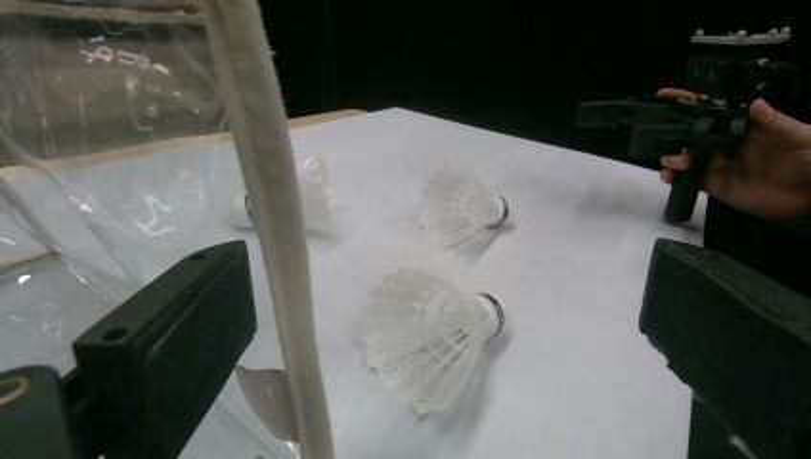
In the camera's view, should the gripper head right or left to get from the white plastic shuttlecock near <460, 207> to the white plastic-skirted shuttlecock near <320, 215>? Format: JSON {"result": "left"}
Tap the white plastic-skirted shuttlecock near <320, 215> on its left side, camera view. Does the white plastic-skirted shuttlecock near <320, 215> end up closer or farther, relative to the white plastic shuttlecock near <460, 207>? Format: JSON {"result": "closer"}
